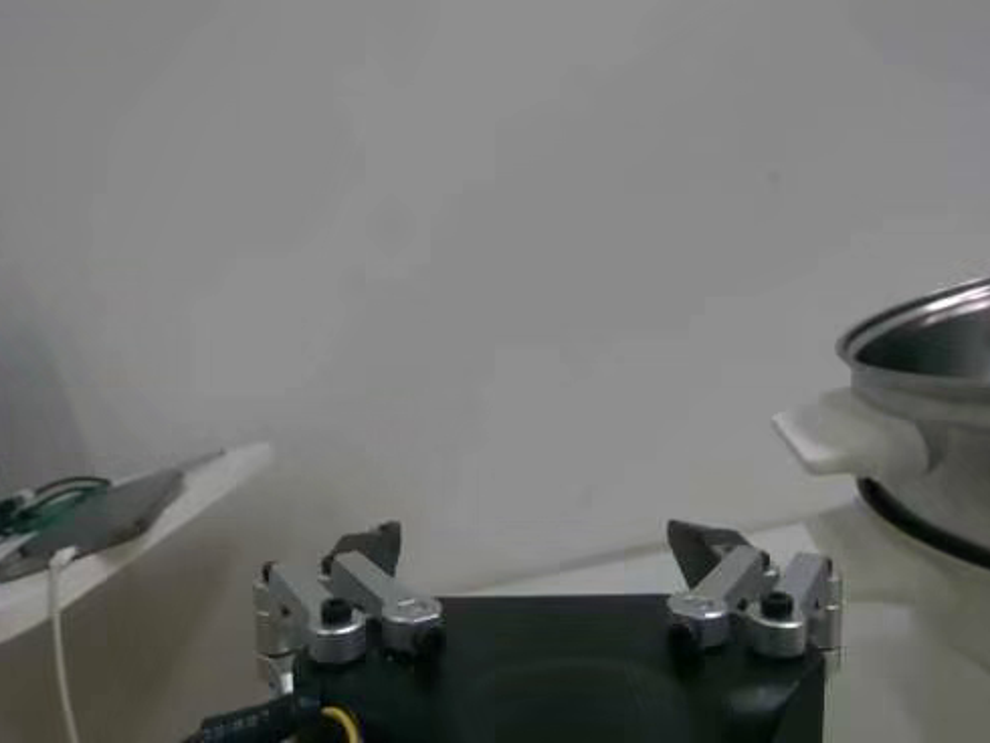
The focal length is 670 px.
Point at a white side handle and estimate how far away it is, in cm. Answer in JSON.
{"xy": [843, 437], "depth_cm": 28.5}
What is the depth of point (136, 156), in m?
0.671
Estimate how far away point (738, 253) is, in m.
0.604
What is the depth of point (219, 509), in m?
0.727
